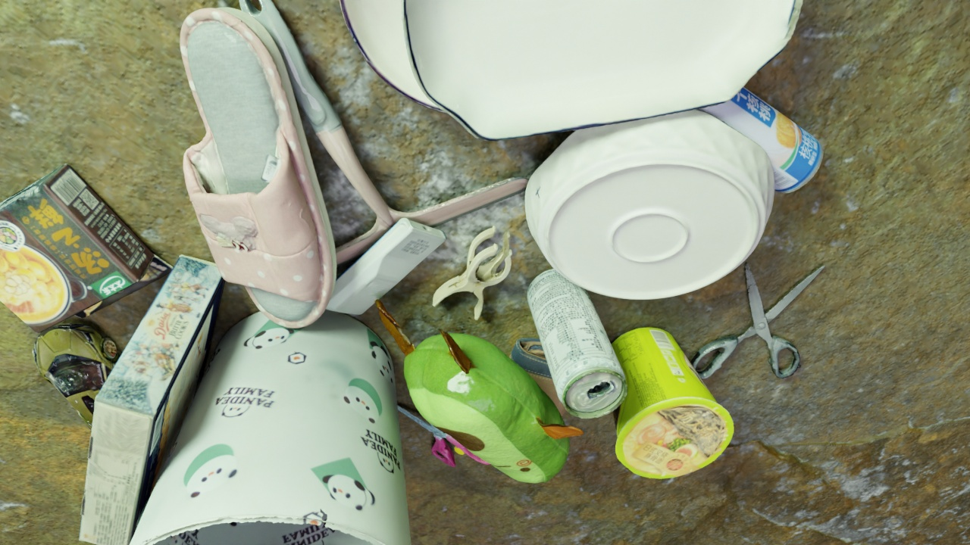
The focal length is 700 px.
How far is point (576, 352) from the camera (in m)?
0.594
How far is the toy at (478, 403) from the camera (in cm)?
63.6
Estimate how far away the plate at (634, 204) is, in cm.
58.4
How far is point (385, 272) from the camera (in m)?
0.611
